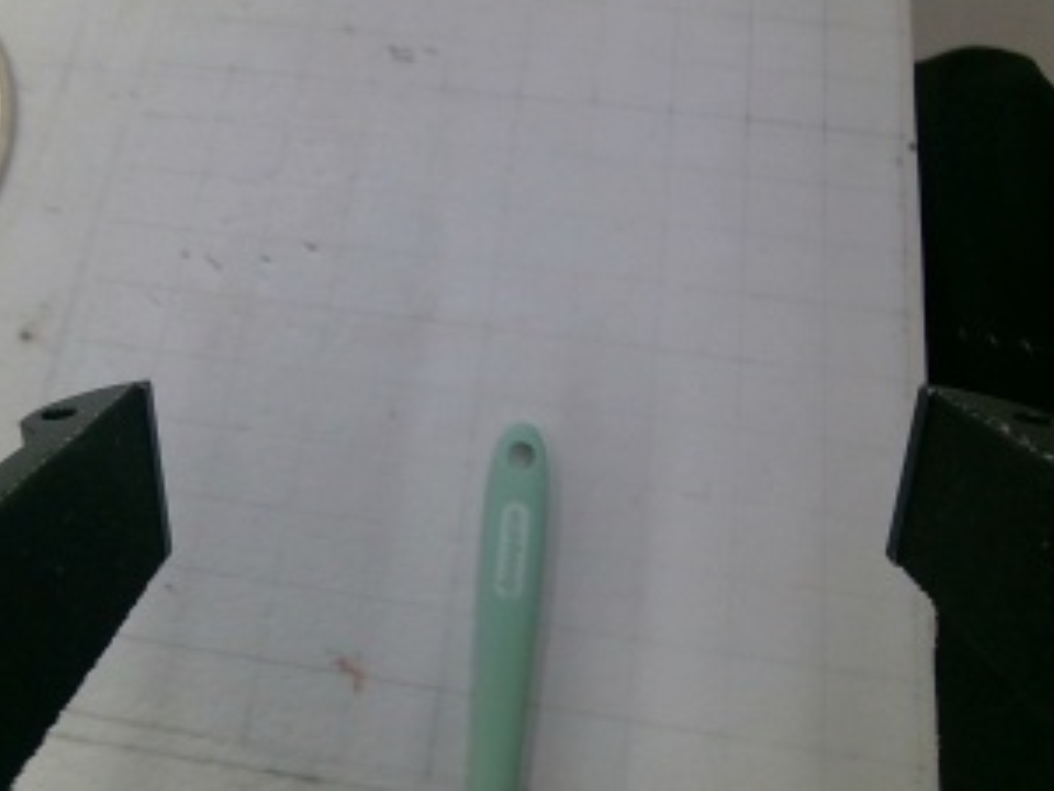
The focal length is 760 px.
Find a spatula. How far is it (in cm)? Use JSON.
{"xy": [505, 610], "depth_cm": 19.4}
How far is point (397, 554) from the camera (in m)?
0.203
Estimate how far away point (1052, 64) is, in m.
0.955
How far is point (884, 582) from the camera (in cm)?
19.6
